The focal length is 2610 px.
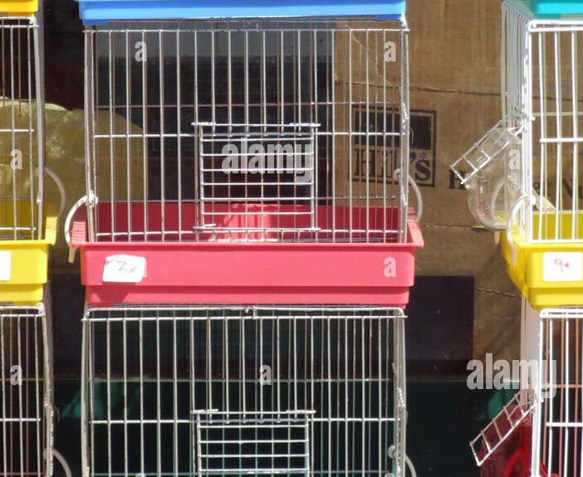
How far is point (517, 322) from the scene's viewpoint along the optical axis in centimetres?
583

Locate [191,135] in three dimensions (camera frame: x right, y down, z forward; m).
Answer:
(-0.18, -0.19, 4.72)

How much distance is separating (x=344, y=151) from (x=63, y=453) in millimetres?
923

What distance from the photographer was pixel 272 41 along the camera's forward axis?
5.50m

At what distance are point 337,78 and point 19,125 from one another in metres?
0.70

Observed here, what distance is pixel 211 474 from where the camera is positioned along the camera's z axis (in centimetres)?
553

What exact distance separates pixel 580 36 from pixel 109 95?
985mm

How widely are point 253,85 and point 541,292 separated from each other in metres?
0.99

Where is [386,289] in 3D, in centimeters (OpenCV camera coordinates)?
(17, 9, 481)

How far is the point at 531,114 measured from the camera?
4669 mm

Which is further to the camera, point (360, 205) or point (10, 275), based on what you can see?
point (360, 205)

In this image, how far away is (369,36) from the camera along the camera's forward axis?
18.6 ft

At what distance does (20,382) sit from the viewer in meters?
5.12

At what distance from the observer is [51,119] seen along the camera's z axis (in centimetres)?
540

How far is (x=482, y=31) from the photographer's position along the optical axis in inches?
220

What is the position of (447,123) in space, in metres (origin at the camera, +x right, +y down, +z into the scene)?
(0.34, -0.25, 5.67)

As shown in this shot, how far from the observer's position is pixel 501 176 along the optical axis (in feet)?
16.8

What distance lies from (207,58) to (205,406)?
785 mm

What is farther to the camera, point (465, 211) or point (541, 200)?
point (465, 211)

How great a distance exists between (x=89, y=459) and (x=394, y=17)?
1085 millimetres
